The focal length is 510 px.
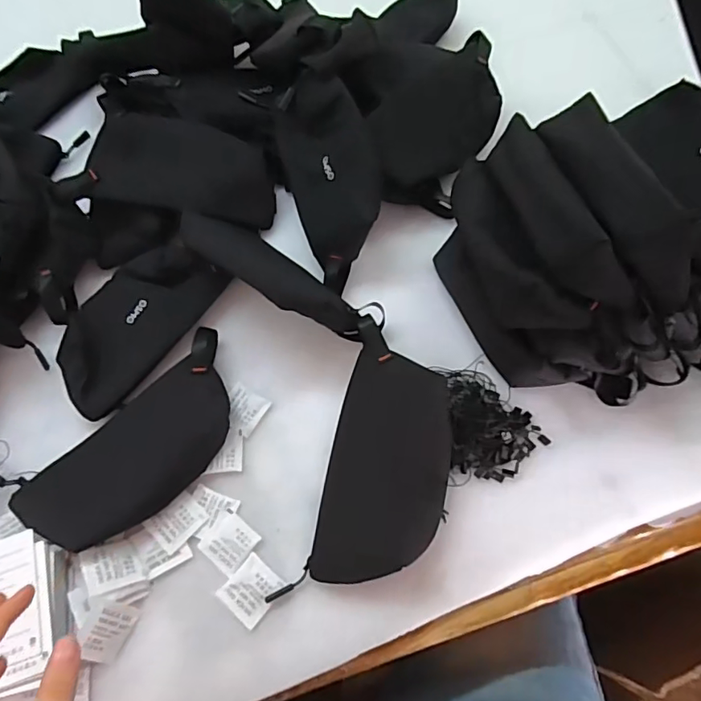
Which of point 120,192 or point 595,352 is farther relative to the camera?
point 120,192

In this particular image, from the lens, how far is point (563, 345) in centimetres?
41.9

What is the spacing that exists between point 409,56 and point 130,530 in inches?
21.15

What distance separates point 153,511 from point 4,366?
21.3 centimetres

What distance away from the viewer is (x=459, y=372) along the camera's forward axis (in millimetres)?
469

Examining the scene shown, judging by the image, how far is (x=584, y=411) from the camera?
1.501 ft

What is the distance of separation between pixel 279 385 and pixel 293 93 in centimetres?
29.2

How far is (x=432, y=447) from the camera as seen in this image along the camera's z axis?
422 millimetres

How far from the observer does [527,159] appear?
39.9cm

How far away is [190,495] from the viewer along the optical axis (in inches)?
17.22

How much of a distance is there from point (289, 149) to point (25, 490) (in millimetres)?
396

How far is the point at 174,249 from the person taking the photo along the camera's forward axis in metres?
0.518

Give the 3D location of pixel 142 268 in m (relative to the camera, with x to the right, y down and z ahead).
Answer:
(-0.209, -0.082, 0.512)

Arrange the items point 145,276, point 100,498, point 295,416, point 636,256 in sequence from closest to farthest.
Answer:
1. point 636,256
2. point 100,498
3. point 295,416
4. point 145,276

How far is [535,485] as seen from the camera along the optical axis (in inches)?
17.01

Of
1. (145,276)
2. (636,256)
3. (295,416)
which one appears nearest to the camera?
(636,256)

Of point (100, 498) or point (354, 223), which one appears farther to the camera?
point (354, 223)

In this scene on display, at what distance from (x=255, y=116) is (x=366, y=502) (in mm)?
404

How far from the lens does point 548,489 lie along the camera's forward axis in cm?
43.0

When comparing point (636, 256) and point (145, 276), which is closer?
point (636, 256)

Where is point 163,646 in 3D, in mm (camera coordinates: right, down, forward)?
(-145, 230, 396)

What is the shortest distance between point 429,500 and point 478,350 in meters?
0.153

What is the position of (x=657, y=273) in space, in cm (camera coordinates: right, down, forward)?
(21.5, -5.4, 35.6)
